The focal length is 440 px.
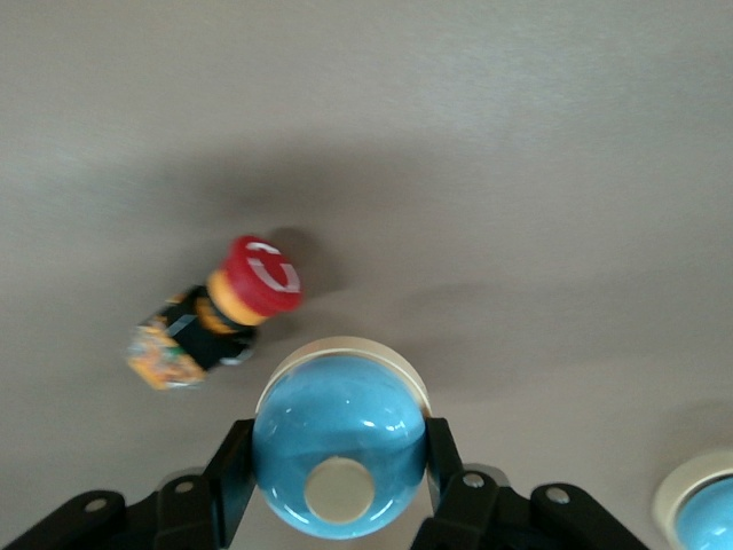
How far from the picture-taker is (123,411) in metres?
0.24

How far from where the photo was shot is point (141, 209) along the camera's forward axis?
203mm

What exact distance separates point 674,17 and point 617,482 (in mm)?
224

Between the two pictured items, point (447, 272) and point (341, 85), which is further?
point (447, 272)

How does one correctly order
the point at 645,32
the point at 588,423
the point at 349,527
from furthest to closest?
the point at 588,423
the point at 645,32
the point at 349,527

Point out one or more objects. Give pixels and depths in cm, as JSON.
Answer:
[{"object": "blue bell", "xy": [340, 458], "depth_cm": 12.5}, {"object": "red-capped push button", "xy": [218, 315], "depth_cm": 18.8}]

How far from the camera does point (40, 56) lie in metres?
0.18

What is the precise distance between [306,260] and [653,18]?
17.3 centimetres

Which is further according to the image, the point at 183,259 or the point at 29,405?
the point at 29,405

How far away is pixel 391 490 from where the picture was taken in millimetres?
131

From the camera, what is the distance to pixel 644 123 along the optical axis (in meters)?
0.18

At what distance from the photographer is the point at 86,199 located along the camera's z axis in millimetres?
202

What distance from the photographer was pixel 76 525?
9.7 cm

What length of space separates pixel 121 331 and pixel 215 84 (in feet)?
0.42

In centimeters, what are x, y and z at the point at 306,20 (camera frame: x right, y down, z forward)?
(-2.5, -10.3, 17.7)

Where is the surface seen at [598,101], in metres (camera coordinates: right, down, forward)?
(0.095, -0.073, 0.182)

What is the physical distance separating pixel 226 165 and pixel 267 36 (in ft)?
0.18

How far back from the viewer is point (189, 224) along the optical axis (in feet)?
0.67
